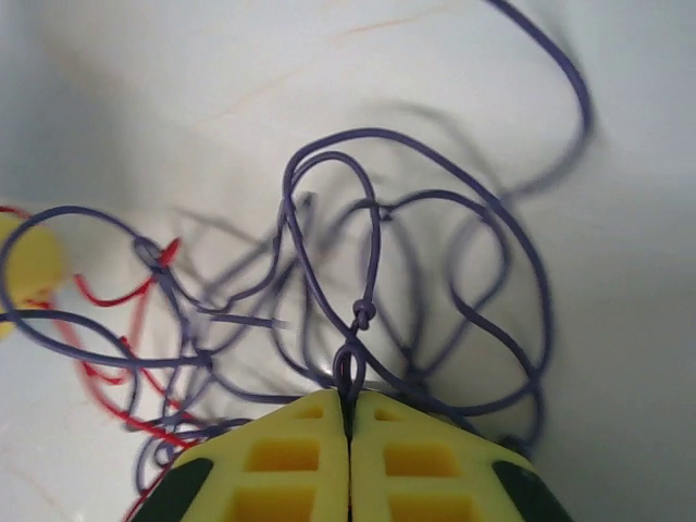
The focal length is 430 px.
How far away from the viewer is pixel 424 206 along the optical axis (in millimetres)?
97

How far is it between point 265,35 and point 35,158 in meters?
0.125

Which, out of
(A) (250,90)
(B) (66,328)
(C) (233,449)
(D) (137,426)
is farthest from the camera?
(B) (66,328)

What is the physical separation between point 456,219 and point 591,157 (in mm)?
28

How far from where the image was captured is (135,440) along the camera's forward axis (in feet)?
0.481

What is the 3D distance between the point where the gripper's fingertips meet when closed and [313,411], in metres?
0.016

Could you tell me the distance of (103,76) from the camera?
0.155 m

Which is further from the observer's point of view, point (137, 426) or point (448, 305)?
point (137, 426)

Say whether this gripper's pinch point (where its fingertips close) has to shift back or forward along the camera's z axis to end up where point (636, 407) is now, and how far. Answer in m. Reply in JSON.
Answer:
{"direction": "back", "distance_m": 0.017}

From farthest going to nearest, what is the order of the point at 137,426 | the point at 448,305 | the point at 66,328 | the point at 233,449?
1. the point at 66,328
2. the point at 137,426
3. the point at 448,305
4. the point at 233,449

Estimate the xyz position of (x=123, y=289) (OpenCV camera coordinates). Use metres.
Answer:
(-0.078, 0.010, 0.149)

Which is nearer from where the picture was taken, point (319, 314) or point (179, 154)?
point (319, 314)

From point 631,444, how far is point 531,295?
0.032m

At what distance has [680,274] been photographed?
7.4cm

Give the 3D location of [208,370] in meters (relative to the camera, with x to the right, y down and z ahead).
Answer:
(-0.042, 0.033, 0.129)

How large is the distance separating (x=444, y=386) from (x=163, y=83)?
0.417 feet

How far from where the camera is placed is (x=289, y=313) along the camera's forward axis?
0.115 metres

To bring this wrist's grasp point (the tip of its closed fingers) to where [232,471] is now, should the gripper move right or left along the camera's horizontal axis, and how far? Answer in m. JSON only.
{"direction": "left", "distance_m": 0.018}

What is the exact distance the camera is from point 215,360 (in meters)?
0.128

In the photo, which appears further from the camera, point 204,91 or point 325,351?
point 204,91

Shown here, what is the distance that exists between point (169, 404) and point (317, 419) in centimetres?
8.0

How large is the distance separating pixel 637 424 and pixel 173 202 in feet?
0.438

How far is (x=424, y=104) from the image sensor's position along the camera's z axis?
0.097 meters

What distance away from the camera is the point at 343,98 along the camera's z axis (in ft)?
0.351

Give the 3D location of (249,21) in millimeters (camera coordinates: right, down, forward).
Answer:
(-28, -69, 122)

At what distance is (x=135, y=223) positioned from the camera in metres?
0.146

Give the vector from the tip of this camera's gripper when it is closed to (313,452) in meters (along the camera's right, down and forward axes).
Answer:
(-0.007, -0.002, -0.024)
